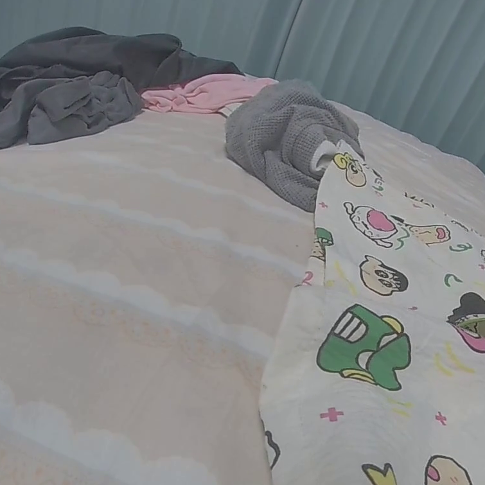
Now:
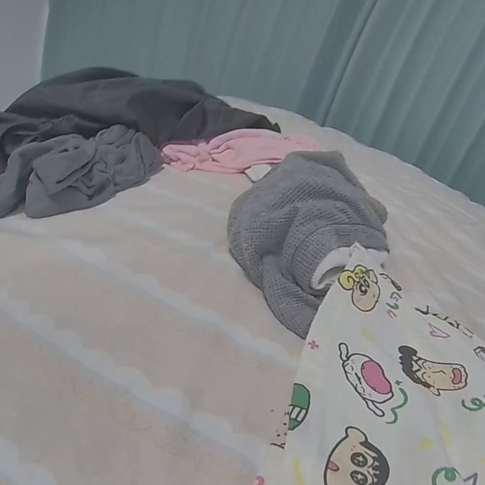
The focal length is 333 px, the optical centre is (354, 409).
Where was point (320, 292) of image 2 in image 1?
[317, 174]
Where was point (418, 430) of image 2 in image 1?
[418, 261]
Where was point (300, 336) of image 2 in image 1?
[306, 207]
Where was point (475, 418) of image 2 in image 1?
[463, 255]
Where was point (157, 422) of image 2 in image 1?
[203, 246]
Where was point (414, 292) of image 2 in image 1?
[392, 184]
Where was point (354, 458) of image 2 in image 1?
[378, 272]
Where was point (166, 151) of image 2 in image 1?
[145, 96]
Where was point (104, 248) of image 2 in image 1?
[116, 156]
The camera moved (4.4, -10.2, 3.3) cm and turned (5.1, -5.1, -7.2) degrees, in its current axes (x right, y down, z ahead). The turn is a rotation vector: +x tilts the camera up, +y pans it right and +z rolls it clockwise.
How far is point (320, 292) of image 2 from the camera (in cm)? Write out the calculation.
In image 1: (317, 174)
Lens distortion: too large to triangulate
Depth by eye ≈ 25.9 cm
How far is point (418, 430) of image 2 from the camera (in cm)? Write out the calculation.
In image 1: (418, 261)
Lens distortion: too large to triangulate
Depth by eye ≈ 22.4 cm
